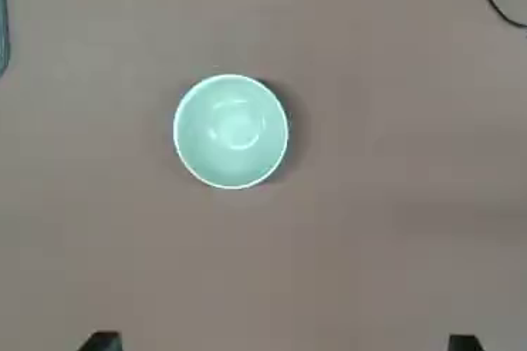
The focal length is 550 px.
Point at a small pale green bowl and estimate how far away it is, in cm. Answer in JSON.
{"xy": [232, 128], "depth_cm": 62.2}
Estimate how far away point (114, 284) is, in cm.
66.0
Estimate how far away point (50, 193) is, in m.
0.65
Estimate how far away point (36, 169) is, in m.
0.64
